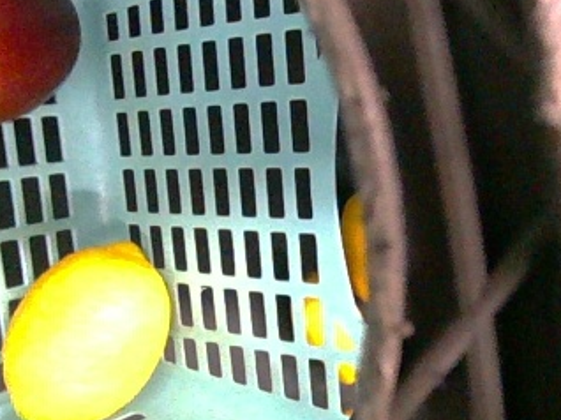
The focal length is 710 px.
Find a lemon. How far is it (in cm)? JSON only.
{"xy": [87, 336], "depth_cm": 29.2}
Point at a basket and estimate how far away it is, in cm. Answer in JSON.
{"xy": [184, 142], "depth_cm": 30.4}
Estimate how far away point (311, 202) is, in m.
0.274
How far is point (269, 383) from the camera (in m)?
0.307
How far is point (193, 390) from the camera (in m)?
0.325
